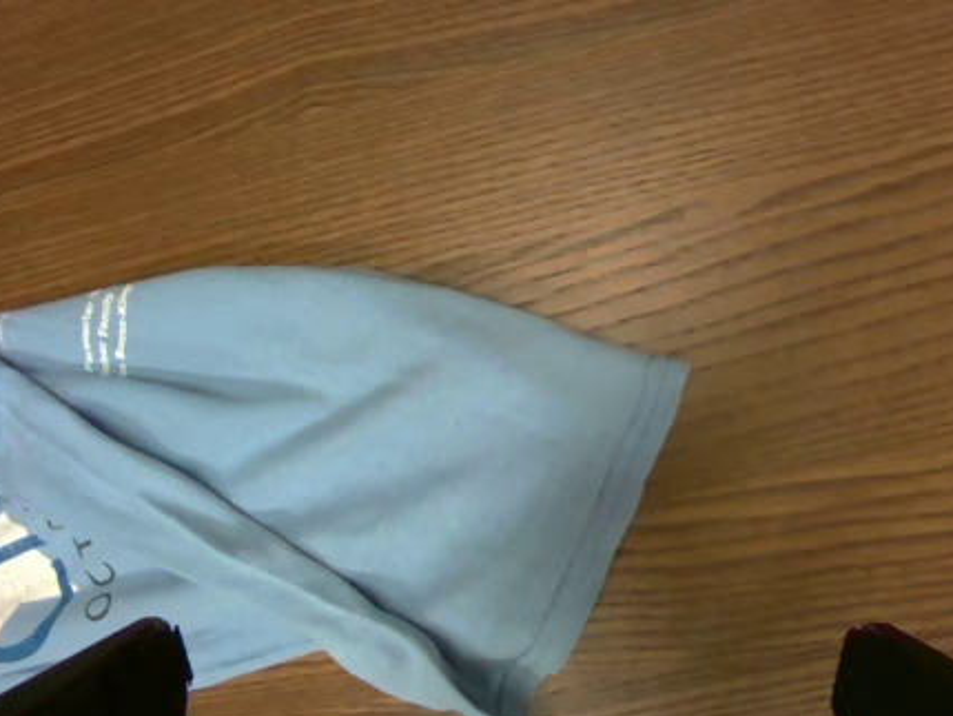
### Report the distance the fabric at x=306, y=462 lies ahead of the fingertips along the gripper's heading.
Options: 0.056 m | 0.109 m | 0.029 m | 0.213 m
0.213 m

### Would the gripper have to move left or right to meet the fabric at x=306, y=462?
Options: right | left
left

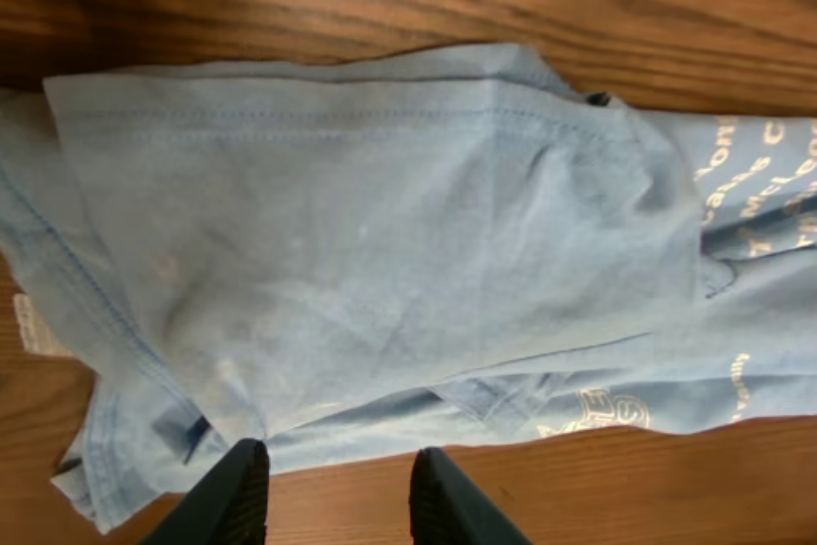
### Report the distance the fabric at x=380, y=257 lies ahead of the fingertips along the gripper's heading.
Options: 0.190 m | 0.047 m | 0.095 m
0.095 m

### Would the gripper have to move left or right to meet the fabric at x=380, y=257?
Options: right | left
right

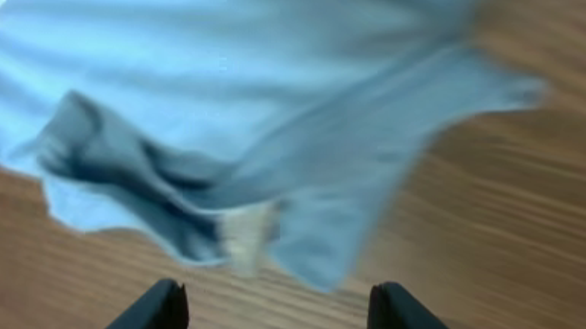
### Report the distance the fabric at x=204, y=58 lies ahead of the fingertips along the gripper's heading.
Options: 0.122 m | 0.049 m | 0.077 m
0.122 m

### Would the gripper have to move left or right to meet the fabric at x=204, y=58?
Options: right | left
left

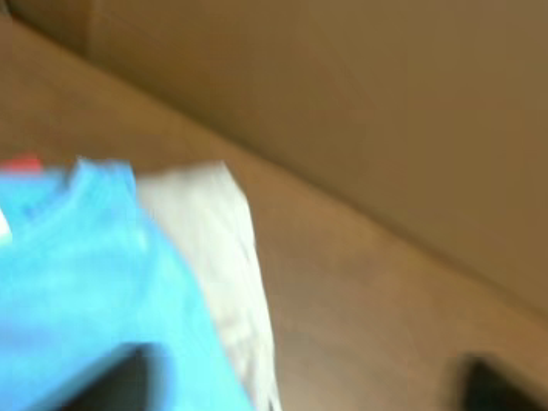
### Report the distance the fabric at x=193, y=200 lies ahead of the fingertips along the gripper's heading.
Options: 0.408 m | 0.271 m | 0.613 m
0.271 m

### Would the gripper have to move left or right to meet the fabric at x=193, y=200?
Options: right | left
left

